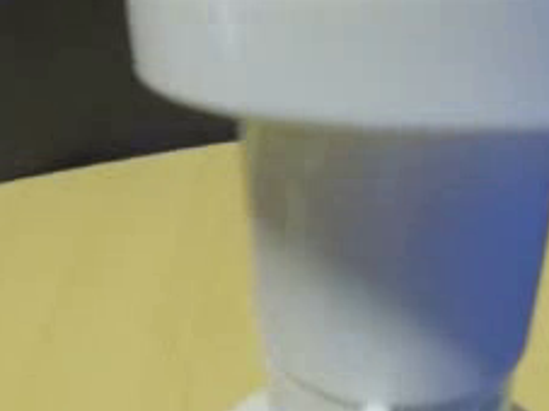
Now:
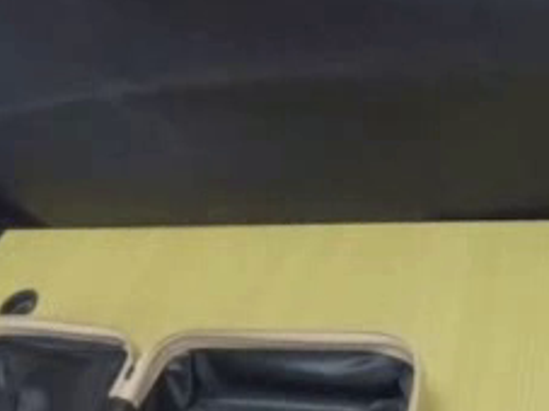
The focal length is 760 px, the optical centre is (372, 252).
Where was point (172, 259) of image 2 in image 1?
out of view
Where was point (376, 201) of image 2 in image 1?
out of view
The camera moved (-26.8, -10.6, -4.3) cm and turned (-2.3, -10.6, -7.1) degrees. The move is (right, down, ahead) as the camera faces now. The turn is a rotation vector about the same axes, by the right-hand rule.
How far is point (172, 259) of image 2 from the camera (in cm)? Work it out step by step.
Same point in image 1: out of view, so can't triangulate
Estimated depth ≈ 81.2 cm
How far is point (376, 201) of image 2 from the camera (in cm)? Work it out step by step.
Same point in image 1: out of view, so can't triangulate
Estimated depth ≈ 75.2 cm
